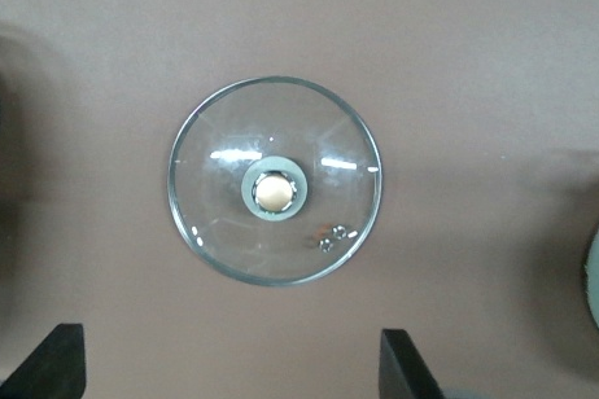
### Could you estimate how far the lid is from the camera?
I'd say 574mm.

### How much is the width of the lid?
Best guess: 244mm.

